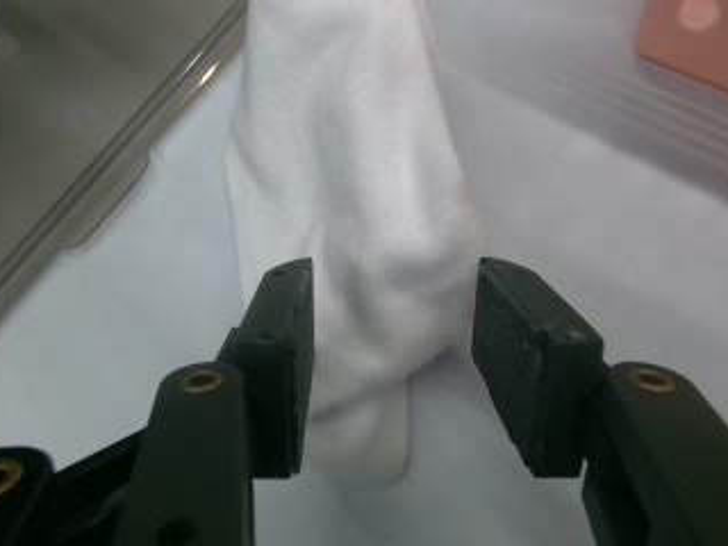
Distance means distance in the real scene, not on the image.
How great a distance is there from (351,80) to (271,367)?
0.075 meters

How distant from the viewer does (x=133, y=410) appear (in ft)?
0.467

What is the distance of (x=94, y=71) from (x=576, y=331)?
203 millimetres

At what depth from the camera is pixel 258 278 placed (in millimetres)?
128

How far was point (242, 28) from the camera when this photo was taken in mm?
184

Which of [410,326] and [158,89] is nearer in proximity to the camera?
[410,326]

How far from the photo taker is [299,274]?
0.093 meters

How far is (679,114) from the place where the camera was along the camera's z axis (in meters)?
0.139

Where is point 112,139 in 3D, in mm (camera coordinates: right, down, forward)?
(-92, -49, 178)

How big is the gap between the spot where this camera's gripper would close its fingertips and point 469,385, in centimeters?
3.2

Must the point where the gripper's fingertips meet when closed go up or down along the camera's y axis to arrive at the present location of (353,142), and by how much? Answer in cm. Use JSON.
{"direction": "up", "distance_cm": 3.8}

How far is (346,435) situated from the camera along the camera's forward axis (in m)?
0.104

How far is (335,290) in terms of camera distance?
100 millimetres

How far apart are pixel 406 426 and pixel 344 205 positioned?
59 millimetres

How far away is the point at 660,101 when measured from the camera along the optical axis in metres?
0.142

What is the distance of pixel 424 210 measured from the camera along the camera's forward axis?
3.68 inches

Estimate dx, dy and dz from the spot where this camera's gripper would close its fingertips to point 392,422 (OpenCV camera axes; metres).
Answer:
(0.000, 0.028, 0.007)

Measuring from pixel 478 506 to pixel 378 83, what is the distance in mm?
102

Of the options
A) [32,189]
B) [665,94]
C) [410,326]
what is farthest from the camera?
[32,189]

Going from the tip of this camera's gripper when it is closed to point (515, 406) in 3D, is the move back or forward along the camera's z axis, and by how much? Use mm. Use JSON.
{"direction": "back", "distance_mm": 32}

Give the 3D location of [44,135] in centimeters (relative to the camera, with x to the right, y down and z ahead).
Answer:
(-12.3, -5.3, 18.6)

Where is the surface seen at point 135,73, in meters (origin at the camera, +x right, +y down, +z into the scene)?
(-0.088, -0.077, 0.187)

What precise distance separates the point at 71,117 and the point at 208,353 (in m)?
0.115

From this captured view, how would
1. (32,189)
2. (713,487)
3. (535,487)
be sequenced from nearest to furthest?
1. (713,487)
2. (535,487)
3. (32,189)

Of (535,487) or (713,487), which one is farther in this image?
(535,487)

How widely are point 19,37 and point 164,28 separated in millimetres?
72

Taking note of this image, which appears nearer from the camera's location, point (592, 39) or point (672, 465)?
point (672, 465)
